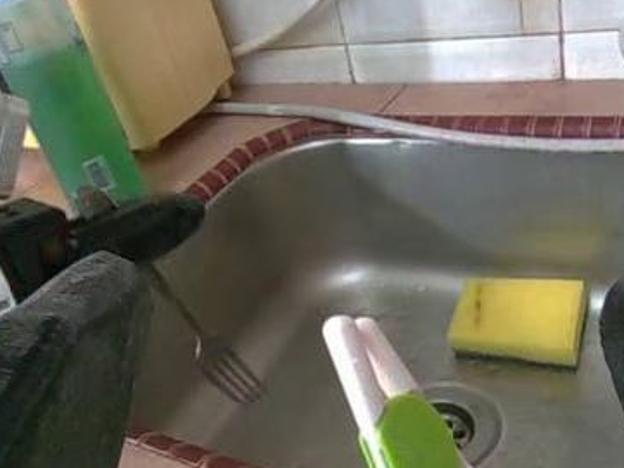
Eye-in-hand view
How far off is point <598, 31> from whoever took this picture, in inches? Maybe 20.1 inches.
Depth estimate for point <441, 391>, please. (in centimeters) That's 51.9 centimeters.
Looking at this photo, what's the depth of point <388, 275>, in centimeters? It's roughly 61.6 centimeters from the lens.
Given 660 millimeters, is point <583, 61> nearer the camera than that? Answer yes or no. yes
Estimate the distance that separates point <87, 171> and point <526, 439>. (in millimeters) Roughly 357 millimeters.
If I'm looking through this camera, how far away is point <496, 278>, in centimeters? I'd say 56.5 centimeters.
